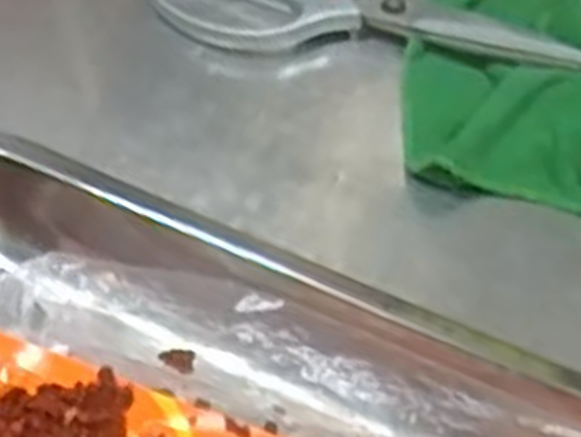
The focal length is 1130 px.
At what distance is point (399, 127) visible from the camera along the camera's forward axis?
53.4cm

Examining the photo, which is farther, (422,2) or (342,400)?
(422,2)

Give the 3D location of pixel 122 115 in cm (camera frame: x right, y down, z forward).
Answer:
(-8.1, -4.9, 54.3)

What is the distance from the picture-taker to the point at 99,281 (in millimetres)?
431

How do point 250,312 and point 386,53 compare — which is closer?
point 250,312

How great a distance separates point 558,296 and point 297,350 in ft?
0.420

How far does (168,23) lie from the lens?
0.572m

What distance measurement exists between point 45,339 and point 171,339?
51 mm

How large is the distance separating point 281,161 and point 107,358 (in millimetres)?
137

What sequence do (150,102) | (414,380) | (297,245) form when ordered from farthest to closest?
(150,102)
(297,245)
(414,380)

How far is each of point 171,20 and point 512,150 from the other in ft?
0.608

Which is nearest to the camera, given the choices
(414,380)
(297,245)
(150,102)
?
(414,380)

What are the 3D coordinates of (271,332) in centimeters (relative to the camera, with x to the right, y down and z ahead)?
(-0.7, 4.3, 42.3)

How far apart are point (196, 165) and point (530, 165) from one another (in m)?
0.152

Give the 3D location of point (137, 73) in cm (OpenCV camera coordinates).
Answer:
(-7.6, -7.2, 55.8)

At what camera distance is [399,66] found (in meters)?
0.555

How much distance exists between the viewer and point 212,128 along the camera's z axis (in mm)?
538

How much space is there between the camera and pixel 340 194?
510 mm

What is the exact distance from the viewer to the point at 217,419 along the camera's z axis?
43.0cm

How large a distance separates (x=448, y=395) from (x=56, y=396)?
0.482 ft

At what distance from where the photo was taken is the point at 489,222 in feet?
1.665

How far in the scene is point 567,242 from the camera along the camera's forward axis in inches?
19.78

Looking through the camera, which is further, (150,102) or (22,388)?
(150,102)
